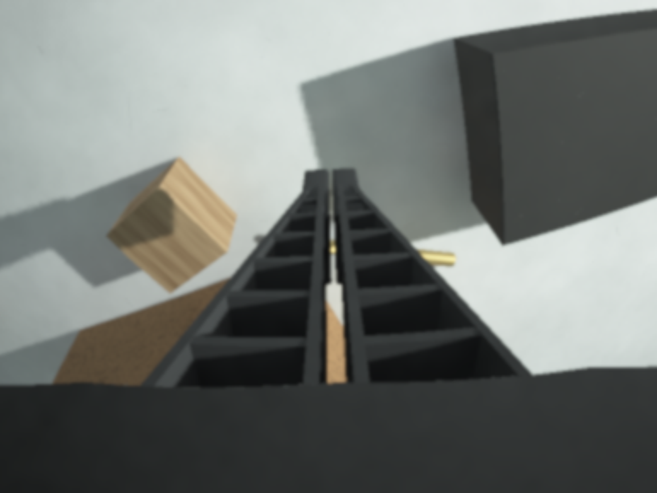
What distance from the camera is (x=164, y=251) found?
0.626 feet

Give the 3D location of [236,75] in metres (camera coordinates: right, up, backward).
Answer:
(-0.041, 0.075, -0.181)

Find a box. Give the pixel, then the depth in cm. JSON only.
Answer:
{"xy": [598, 113], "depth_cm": 15.3}

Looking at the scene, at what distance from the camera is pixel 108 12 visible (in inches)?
6.29

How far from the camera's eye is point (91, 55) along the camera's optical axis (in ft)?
0.557

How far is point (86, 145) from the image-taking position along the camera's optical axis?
195 mm

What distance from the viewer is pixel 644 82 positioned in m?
0.145

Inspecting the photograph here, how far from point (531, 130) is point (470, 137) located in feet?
0.137

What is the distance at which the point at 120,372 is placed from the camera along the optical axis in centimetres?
20.8

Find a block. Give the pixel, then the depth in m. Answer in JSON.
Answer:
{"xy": [174, 227], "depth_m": 0.184}

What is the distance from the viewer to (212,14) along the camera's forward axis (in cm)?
16.5

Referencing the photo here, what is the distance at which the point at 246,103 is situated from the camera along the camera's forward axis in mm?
188

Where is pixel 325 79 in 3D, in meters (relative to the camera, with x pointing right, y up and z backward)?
(-0.001, 0.073, -0.184)
